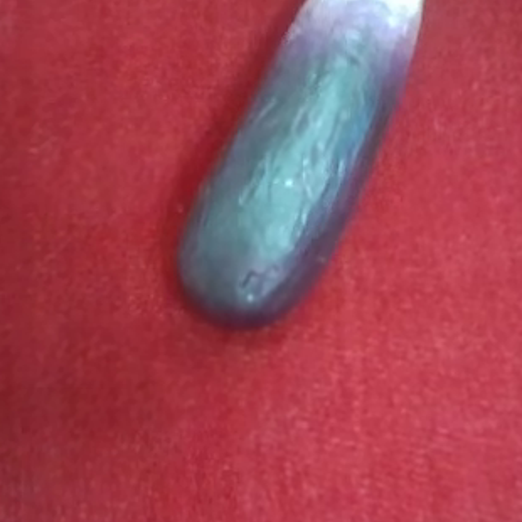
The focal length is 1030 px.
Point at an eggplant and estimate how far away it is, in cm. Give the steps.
Position in the image: (308, 138)
Edges: (267, 70), (384, 129)
Apparent span = √((384 - 267)² + (129 - 70)²) = 131 px
Actual span ≈ 3.9 cm
Depth = focal length × actual span / apparent span = 1030 × 3.9 / 131 = 30.7 cm
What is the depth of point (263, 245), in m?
0.286
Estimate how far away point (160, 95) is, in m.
0.340
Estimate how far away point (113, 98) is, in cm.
34.2
